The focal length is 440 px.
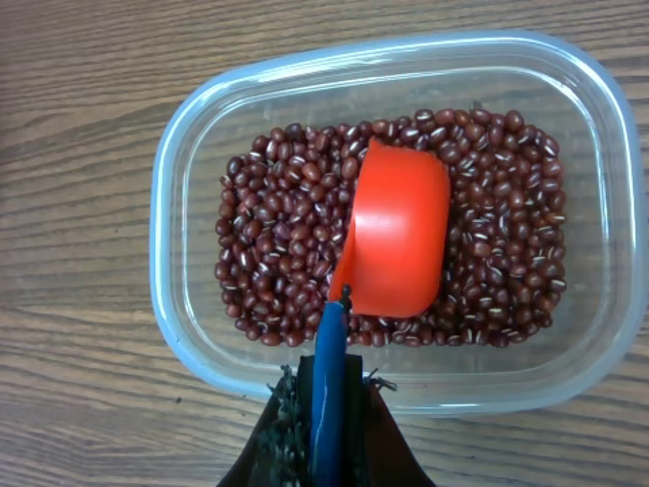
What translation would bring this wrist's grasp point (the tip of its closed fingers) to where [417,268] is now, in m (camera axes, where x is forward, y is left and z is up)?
(0.039, -0.025, 0.027)

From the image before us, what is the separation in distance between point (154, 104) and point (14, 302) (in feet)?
0.489

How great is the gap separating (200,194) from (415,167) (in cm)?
8.5

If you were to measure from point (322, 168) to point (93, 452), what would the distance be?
0.208m

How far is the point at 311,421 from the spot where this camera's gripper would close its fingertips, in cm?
2.5

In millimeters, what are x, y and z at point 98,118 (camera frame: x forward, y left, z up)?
(267, 136, 75)

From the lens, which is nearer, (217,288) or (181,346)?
(181,346)

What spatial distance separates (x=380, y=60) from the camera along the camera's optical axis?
14.2 cm

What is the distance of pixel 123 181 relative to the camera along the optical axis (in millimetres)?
258

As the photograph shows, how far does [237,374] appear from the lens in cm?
14.9

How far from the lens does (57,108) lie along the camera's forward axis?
0.908 ft

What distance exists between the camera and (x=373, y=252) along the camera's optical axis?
0.133 metres

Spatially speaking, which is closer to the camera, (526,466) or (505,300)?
(505,300)

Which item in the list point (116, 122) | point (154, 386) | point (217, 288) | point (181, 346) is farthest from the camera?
point (116, 122)

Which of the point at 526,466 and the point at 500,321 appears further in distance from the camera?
the point at 526,466

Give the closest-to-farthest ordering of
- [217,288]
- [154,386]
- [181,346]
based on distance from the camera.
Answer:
1. [181,346]
2. [217,288]
3. [154,386]

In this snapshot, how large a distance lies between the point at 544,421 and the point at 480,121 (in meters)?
0.129

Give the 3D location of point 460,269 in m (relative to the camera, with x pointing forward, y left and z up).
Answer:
(0.166, -0.052, -0.010)

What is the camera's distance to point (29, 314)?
0.270 metres

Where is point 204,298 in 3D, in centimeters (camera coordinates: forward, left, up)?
(17.1, 4.6, -2.1)

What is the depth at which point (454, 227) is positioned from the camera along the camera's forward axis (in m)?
0.166

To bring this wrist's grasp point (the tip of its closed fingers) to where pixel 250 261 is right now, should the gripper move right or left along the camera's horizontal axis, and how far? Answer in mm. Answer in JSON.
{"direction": "left", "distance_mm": 33}

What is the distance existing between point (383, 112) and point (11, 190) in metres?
0.248

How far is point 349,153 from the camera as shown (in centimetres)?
17.2

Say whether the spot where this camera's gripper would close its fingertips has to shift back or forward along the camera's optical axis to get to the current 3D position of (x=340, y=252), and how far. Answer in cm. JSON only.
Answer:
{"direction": "forward", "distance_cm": 7.5}

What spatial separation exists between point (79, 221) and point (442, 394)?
0.232m

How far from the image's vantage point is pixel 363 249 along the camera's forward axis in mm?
133
